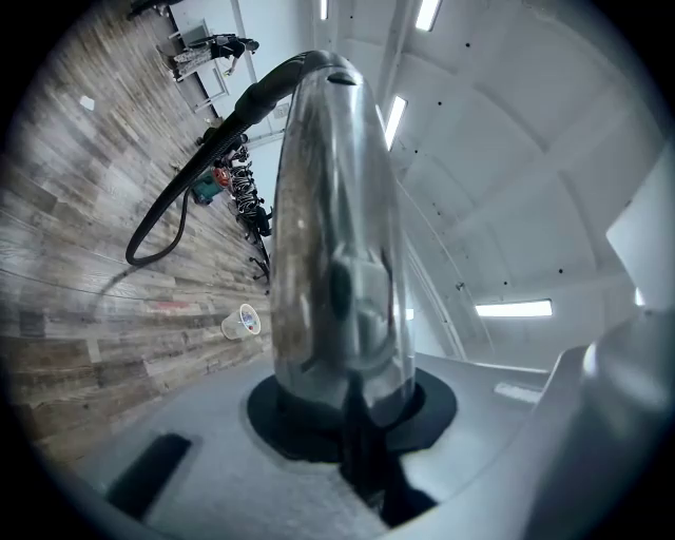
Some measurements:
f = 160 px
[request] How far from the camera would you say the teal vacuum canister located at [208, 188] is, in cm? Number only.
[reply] 132.2
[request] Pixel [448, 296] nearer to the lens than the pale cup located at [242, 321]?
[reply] no
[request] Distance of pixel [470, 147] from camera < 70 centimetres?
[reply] no
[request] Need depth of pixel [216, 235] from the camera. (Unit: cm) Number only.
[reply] 159.3
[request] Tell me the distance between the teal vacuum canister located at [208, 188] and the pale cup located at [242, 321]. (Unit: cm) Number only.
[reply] 148.9
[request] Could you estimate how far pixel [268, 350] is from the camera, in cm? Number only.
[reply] 160.1
